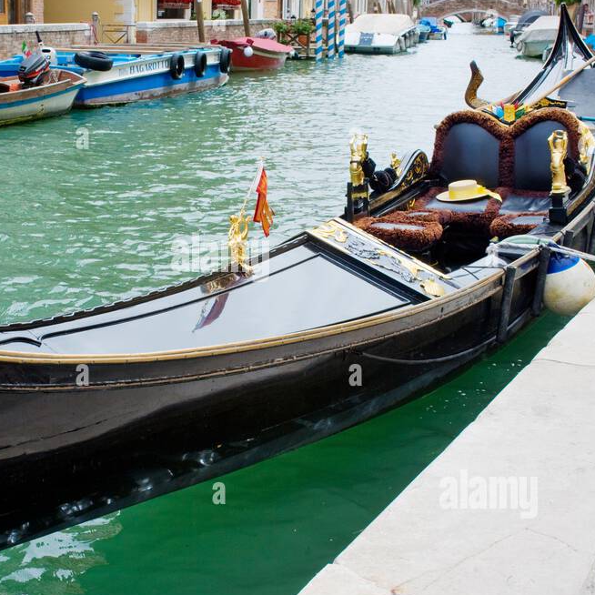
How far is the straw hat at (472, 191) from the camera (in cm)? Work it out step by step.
Opposite edges: (435, 197), (500, 195)
Real size ≈ 35.1 cm
Size in the image = √((500 - 435)² + (197 - 195)²) = 65 px
Focal length ≈ 1140 px
Depth = focal length · real size / size in the image = 1140 · 35.1 / 65 = 615.6 cm
